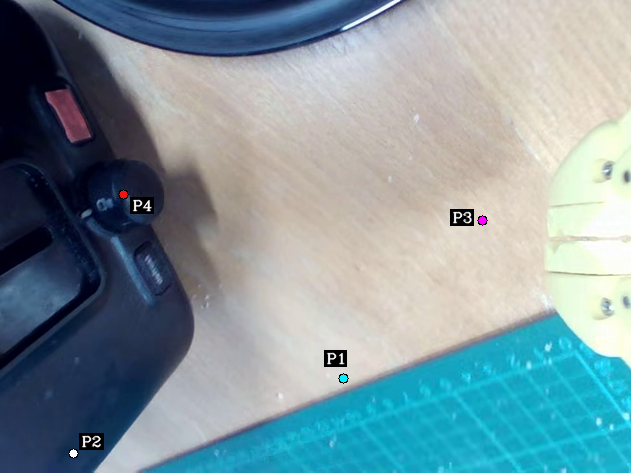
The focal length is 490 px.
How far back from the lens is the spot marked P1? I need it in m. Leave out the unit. 0.33
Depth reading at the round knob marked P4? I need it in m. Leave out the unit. 0.23
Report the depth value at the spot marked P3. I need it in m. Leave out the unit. 0.26
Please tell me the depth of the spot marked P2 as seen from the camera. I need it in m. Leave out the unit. 0.21
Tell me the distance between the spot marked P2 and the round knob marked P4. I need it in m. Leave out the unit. 0.12
